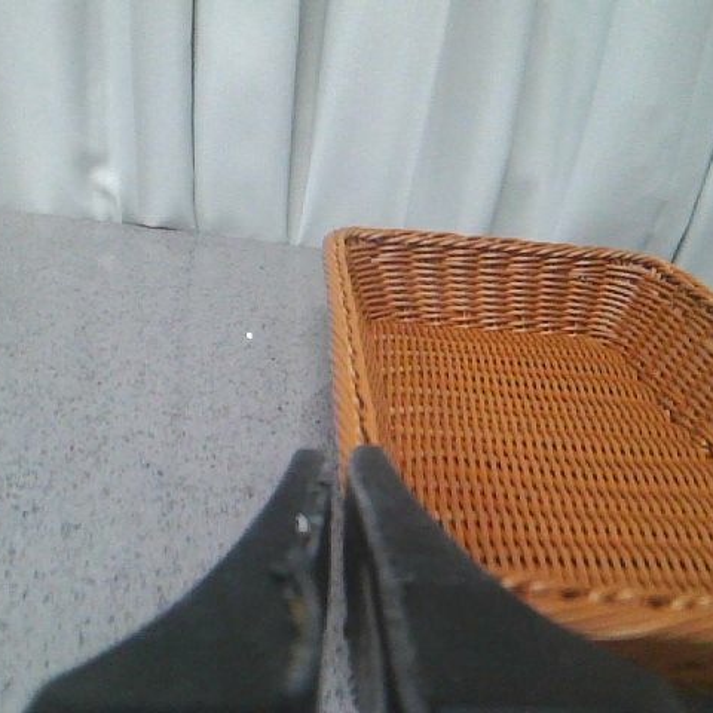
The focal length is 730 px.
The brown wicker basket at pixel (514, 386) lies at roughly 16.7 in from the camera.
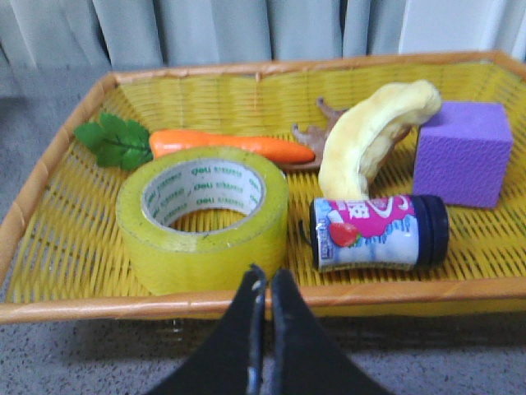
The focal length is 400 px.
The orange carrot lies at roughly 13.5 in from the camera.
